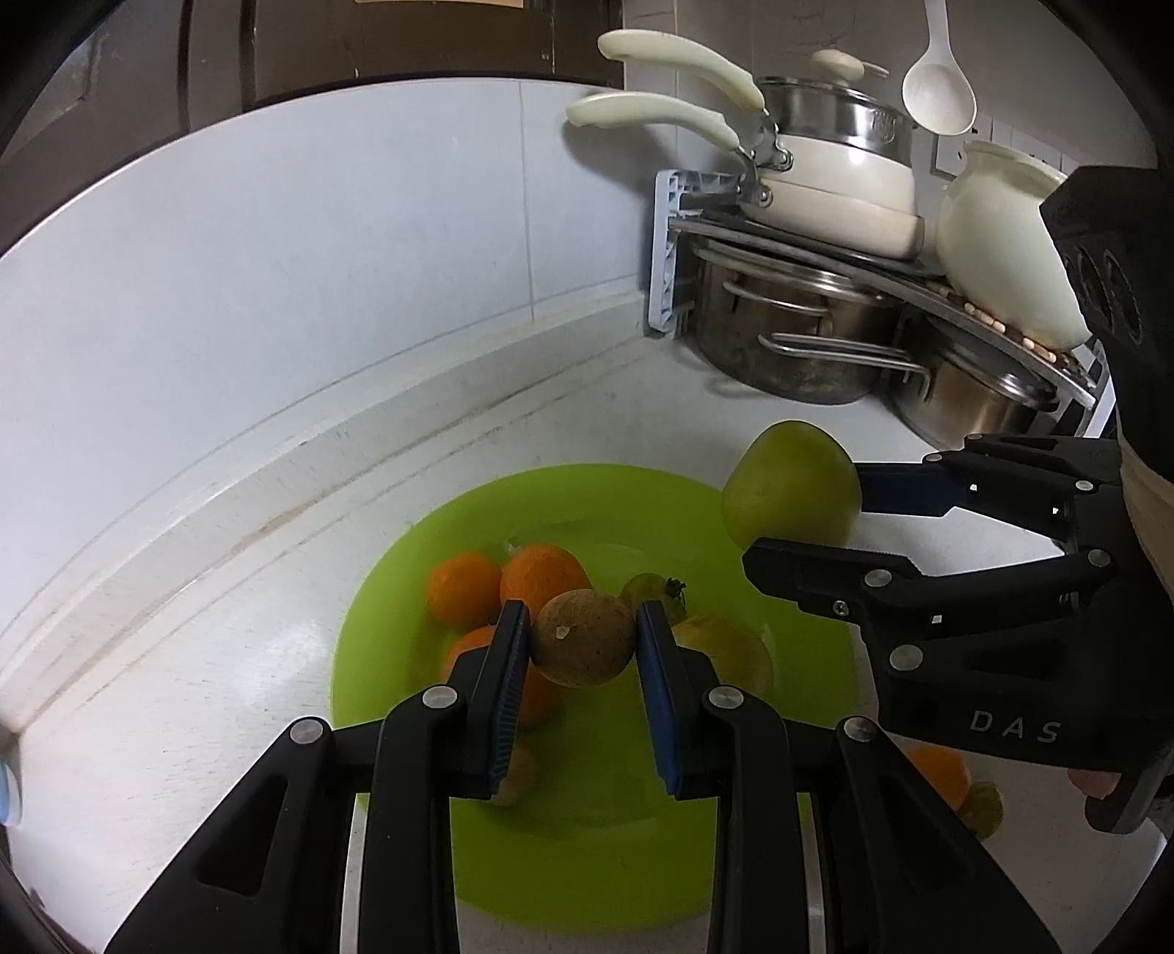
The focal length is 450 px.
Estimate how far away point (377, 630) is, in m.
0.177
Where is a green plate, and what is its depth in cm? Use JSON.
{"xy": [596, 849], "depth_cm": 12.0}
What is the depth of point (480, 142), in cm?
22.4
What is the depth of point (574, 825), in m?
0.130
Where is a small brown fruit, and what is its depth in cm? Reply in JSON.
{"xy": [585, 634], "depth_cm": 10.4}
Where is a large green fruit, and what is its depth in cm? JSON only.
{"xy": [797, 485], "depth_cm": 12.6}
